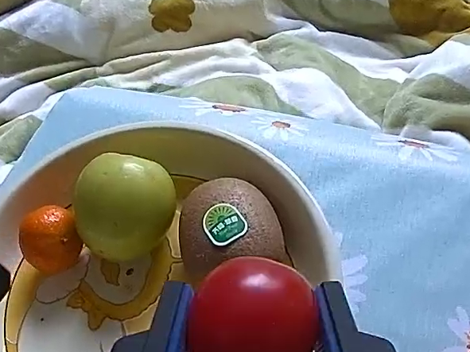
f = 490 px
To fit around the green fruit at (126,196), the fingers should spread 5.2 cm.
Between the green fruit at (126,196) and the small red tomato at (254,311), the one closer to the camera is the small red tomato.
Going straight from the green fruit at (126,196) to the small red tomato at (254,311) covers 14.1 cm.
